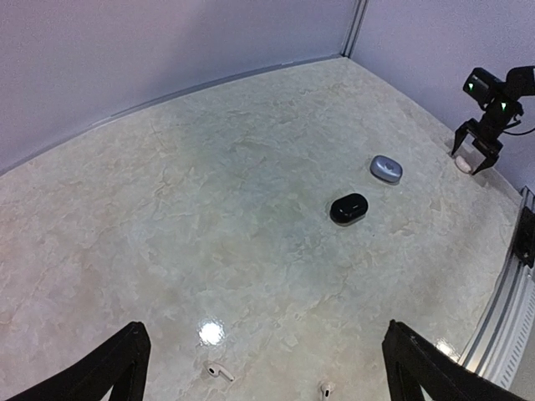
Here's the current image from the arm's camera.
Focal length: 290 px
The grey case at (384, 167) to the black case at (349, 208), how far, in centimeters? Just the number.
13.3
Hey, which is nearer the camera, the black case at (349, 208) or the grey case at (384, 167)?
black case
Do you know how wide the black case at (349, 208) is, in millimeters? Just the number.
44
